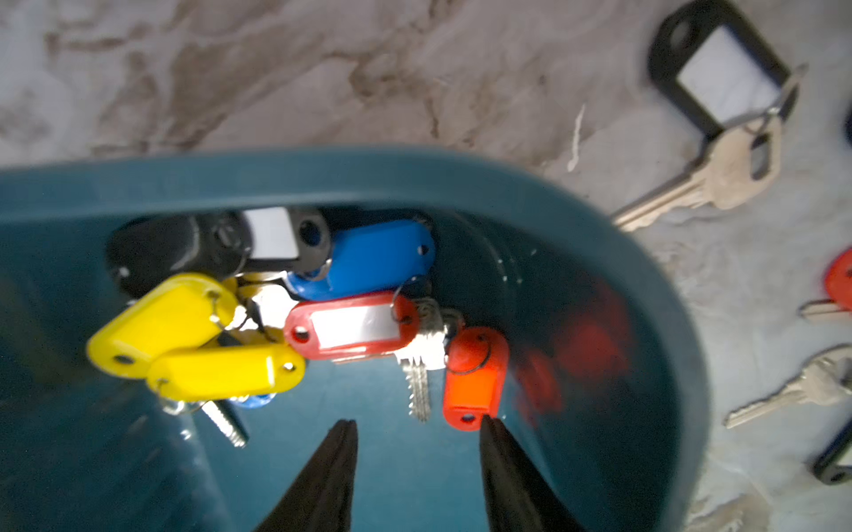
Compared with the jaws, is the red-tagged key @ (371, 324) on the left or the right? left
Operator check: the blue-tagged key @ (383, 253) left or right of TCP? left
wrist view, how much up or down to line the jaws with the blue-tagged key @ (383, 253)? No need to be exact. 5 cm up
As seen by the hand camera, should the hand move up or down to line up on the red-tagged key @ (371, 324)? up
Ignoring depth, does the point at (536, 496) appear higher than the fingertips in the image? no
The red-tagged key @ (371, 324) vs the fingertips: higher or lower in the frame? higher
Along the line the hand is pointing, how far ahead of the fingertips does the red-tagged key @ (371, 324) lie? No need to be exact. around 2 cm
